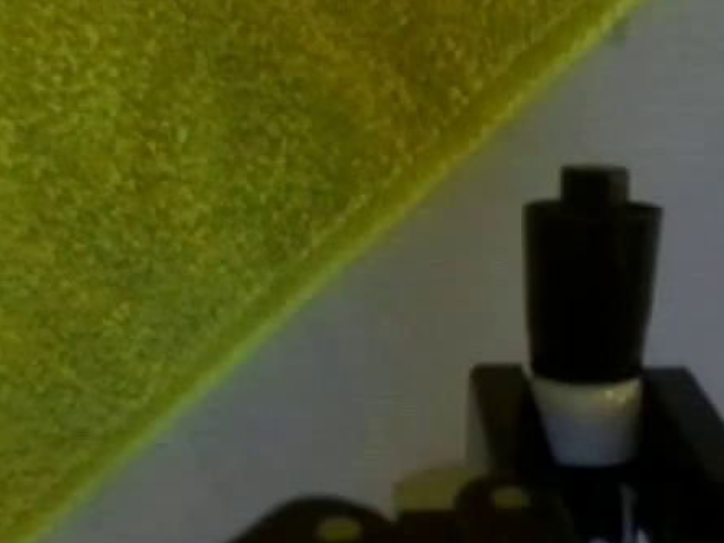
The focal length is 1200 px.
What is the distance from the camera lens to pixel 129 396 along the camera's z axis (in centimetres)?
22.3

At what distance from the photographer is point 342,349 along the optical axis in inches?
8.43

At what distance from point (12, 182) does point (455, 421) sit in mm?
93

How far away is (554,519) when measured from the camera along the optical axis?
0.407 feet

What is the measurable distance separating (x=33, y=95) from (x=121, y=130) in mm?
18

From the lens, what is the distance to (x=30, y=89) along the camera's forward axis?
0.22m

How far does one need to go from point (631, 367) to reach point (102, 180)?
10.8 centimetres

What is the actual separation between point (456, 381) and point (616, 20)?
0.221 ft

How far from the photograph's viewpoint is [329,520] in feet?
0.39

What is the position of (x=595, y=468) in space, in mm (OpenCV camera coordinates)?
(30, 26, 155)

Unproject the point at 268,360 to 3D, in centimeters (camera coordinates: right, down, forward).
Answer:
(-1.7, 1.6, 21.7)

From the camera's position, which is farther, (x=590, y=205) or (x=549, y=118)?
(x=549, y=118)

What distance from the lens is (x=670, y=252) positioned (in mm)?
201

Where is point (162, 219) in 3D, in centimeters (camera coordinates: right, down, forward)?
(-3.6, -0.9, 21.8)

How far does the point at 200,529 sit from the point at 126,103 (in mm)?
79

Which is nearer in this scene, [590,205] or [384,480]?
[590,205]

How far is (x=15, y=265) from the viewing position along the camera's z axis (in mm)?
225

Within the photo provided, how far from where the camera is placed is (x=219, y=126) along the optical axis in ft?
0.70

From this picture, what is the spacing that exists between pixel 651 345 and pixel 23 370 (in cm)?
11.6

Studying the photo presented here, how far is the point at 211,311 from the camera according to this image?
217 millimetres
